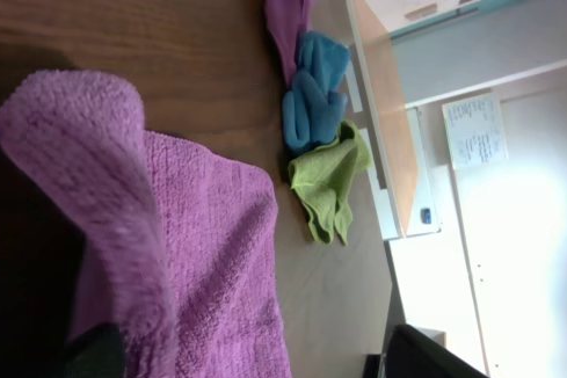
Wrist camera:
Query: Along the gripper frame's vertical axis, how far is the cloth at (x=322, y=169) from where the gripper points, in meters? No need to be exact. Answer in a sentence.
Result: Shift 0.08 meters down.
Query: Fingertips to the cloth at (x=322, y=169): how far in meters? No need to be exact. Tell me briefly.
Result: Estimated at 0.38 meters.
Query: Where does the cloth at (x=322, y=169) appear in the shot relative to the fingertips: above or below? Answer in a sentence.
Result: The cloth at (x=322, y=169) appears above the fingertips in the shot.
